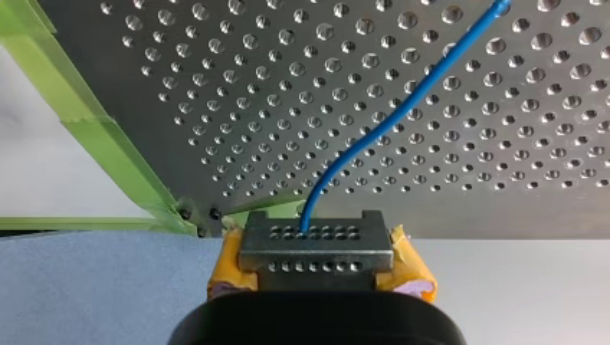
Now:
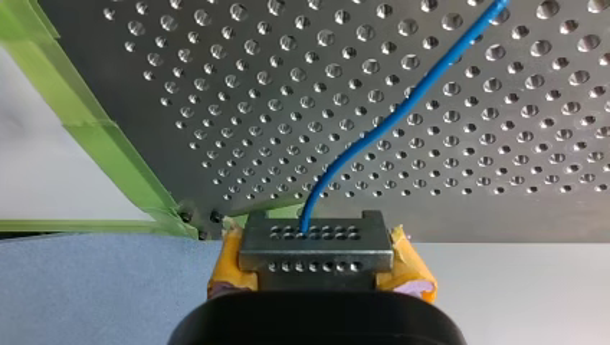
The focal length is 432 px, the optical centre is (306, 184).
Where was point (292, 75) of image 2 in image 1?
[291, 70]
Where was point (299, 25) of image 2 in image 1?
[298, 18]
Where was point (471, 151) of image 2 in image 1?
[471, 147]
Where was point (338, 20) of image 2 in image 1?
[337, 14]
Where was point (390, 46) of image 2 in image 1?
[390, 40]
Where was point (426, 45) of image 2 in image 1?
[426, 39]
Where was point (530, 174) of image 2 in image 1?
[530, 170]
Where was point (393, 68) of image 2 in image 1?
[393, 62]
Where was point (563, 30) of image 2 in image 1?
[564, 23]
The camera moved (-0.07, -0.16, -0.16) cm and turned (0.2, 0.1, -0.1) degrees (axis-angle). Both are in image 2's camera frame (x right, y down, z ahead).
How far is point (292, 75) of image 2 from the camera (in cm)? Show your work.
Same point in image 1: (291, 70)
Lens distortion: small
With the camera's turn undone = (291, 70) rotated by (-0.2, -0.1, 0.1) degrees = (290, 72)
Shift in y = 72 - 75 = -3 px, too small to triangulate
Depth by eye: about 24.4 cm
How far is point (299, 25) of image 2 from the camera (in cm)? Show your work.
Same point in image 1: (298, 18)
Lens distortion: small
With the camera's turn undone = (298, 18) rotated by (-0.2, -0.1, 0.1) degrees = (298, 20)
Shift in y = 20 - 25 = -5 px, too small to triangulate
Depth by eye: about 21.8 cm
